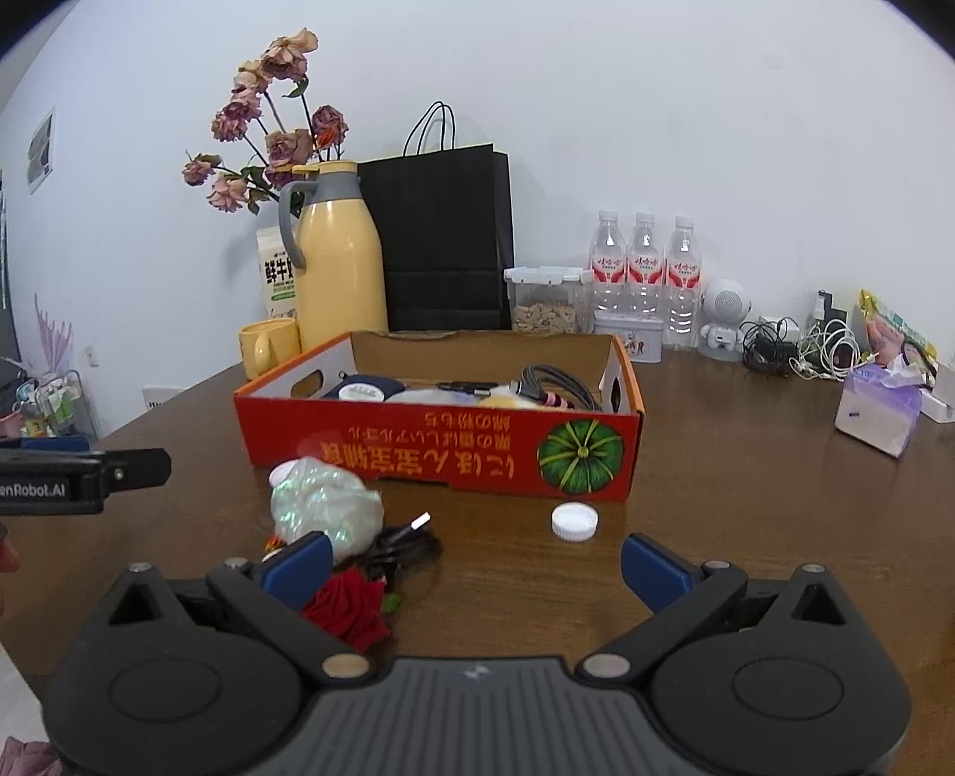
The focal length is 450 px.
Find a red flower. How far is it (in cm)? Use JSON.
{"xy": [349, 609], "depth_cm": 19.0}
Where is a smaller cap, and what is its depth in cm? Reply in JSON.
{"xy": [575, 521], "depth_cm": 27.7}
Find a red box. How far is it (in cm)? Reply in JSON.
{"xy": [441, 454], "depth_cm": 31.7}
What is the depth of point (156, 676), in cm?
4.3
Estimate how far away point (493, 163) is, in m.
0.567
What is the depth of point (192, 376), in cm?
107.3
